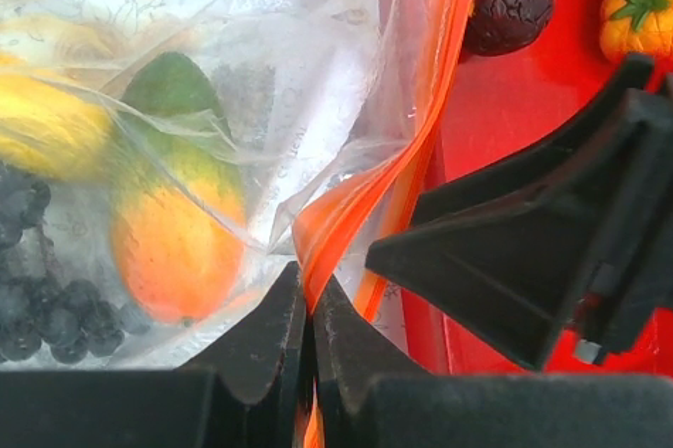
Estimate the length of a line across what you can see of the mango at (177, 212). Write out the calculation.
Physical span ≈ 12.4 cm
Edge pixels: (175, 52), (180, 319)
Span in pixels = √((180 − 175)² + (319 − 52)²) = 267 px
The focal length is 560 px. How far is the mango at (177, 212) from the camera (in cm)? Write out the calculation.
Depth = focal length × physical span / span in pixels = 560 × 12.4 / 267 = 26.0 cm
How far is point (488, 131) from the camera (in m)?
0.401
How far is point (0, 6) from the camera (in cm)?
28.1
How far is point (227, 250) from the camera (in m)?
0.248
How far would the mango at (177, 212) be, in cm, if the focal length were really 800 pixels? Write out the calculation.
Depth = focal length × physical span / span in pixels = 800 × 12.4 / 267 = 37.2 cm
